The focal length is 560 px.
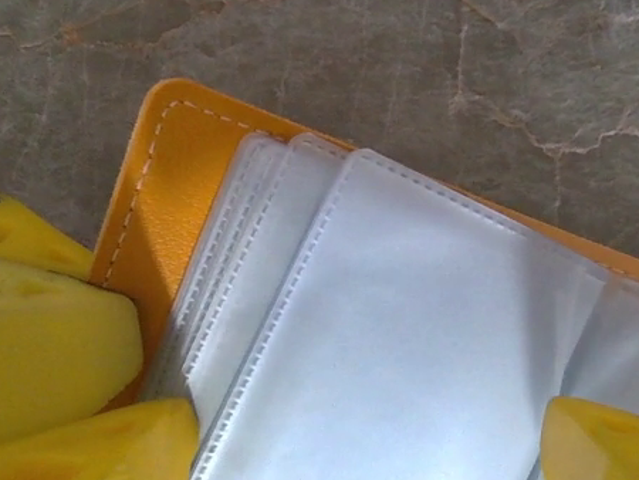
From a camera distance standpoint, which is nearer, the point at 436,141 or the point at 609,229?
the point at 609,229

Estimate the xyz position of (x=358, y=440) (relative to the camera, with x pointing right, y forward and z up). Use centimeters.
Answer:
(0.7, 9.7, -3.5)

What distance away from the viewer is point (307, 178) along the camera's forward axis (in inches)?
3.40

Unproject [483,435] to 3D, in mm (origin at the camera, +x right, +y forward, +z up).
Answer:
(29, 97, -34)

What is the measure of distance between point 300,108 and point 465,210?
7.3 cm

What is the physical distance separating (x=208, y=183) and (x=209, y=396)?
3.4 cm

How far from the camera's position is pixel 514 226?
0.09m

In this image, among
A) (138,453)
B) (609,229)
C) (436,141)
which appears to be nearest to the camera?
(138,453)

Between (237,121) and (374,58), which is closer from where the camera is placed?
(237,121)

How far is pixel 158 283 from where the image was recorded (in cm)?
9.1

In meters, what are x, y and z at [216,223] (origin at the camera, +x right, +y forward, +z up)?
(-0.016, 0.088, 0.003)

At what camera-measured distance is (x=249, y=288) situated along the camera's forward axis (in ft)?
0.29

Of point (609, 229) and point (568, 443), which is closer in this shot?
point (568, 443)

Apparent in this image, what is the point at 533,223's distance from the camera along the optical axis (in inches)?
3.86

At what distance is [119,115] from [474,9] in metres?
0.12

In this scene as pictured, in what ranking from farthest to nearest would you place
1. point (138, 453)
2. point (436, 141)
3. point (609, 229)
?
point (436, 141) → point (609, 229) → point (138, 453)

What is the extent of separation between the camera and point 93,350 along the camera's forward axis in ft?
0.28

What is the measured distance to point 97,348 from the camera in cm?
8.5

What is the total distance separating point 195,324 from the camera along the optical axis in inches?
3.56

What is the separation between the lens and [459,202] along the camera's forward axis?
9.0 centimetres

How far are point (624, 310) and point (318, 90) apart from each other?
0.09 meters

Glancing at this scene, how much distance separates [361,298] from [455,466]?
0.115 feet
